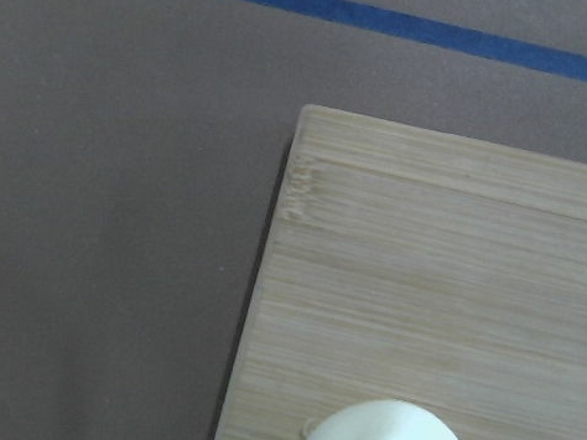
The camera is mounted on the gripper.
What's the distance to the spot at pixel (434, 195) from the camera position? 7.4 in.
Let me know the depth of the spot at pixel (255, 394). 6.8 in.
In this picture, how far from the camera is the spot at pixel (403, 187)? 7.4 in.
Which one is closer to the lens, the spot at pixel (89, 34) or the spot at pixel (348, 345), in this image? The spot at pixel (348, 345).
